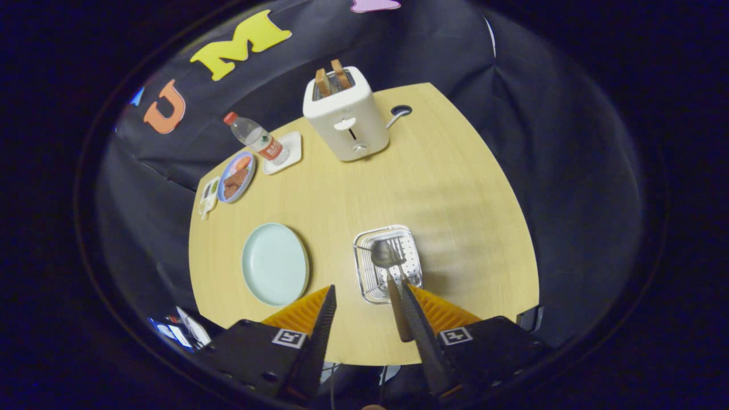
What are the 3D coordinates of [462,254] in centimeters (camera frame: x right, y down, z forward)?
(14.9, 8.5, 26.1)

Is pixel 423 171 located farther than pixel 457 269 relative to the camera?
Yes

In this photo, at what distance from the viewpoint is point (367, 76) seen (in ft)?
1.649

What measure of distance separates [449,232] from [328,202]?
9.49 inches

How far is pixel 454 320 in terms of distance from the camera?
0.243 ft

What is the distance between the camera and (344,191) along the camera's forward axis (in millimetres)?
371

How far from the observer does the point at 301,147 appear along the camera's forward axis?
1.494 ft

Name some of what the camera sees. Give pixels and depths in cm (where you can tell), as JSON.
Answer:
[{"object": "table", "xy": [455, 171], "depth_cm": 32.3}, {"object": "plate", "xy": [275, 263], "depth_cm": 34.5}, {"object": "wire cutlery holder", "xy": [364, 282]}]

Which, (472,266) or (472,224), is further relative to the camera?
(472,224)

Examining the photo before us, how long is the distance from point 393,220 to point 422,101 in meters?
0.398

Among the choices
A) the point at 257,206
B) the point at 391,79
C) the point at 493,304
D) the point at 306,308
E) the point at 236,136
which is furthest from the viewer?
the point at 391,79

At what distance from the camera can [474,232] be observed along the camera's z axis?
269mm

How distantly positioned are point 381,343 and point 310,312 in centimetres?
24.9

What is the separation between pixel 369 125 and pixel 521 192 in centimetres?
61.9

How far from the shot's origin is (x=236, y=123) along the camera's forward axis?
0.918 ft

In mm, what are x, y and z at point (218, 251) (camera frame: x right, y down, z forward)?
(-482, 157, 415)

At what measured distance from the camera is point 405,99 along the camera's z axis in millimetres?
433

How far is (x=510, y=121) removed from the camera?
470 mm
